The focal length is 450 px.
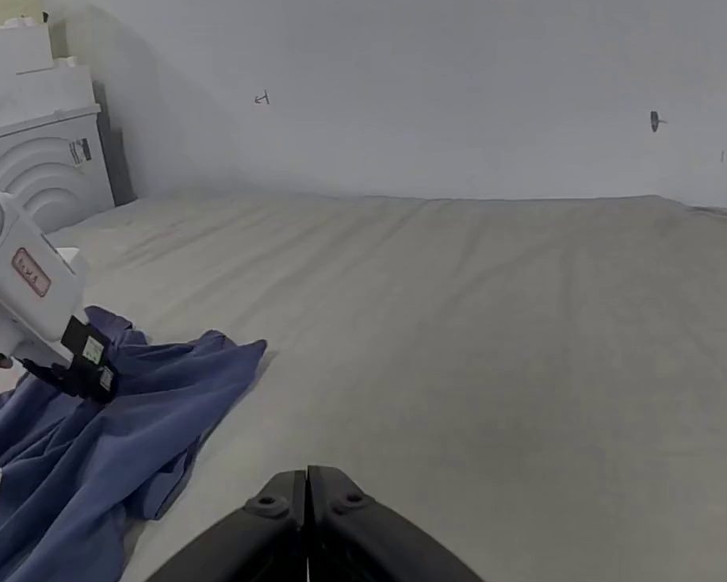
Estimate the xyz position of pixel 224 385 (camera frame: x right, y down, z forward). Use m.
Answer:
(-0.121, 0.085, 0.379)

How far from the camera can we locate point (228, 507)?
27.3cm

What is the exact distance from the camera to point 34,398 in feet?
1.168

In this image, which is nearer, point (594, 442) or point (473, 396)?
point (594, 442)

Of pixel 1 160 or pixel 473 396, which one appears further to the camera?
pixel 1 160

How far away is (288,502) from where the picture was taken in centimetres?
8.8

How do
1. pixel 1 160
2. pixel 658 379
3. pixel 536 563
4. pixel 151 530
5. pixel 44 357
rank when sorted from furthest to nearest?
pixel 1 160 → pixel 658 379 → pixel 44 357 → pixel 151 530 → pixel 536 563

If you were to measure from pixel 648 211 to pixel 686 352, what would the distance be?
511 millimetres

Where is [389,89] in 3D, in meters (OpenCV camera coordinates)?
(0.069, -0.476, 0.999)

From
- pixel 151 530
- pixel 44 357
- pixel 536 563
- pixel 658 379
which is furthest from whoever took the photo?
pixel 658 379

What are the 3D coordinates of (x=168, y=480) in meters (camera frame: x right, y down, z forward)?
(-0.136, 0.137, 0.283)

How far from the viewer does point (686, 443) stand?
27.8 centimetres

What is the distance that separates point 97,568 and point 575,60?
1091 millimetres

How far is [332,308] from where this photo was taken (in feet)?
1.695

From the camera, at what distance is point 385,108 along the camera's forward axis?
102.4 centimetres

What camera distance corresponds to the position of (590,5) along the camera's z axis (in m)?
0.752

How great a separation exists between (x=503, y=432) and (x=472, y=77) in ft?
2.765

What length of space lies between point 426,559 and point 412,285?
0.494 meters

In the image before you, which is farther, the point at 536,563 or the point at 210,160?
the point at 210,160

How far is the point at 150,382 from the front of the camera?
1.274 feet

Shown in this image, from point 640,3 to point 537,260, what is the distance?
65.9 centimetres

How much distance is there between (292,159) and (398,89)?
350 millimetres

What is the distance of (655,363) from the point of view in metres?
0.366
